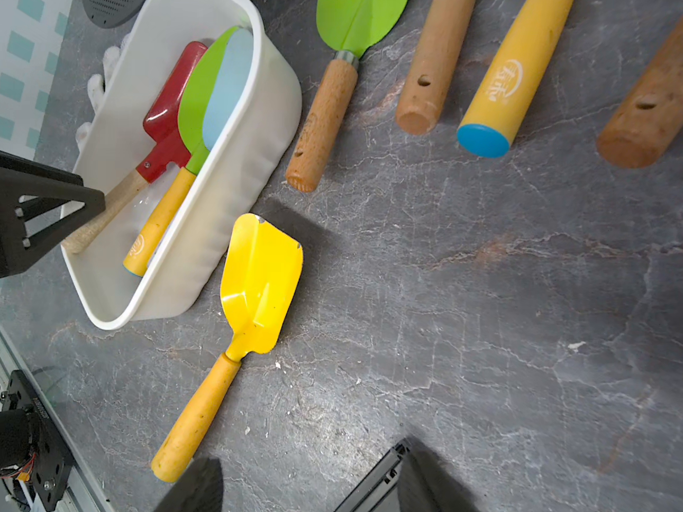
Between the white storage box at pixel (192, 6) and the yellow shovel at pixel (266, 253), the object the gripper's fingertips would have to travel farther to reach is the white storage box.
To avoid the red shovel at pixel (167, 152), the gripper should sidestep right.
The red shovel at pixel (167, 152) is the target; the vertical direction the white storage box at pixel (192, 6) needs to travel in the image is down.
